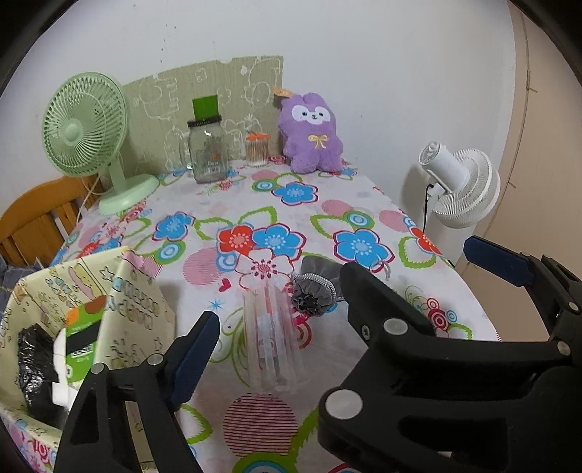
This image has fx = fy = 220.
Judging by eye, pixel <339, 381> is 16 cm from the camera.
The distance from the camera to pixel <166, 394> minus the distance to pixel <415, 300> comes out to -16 cm.
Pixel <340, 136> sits 57 cm from the camera.
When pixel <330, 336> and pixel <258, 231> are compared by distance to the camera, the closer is pixel <330, 336>.
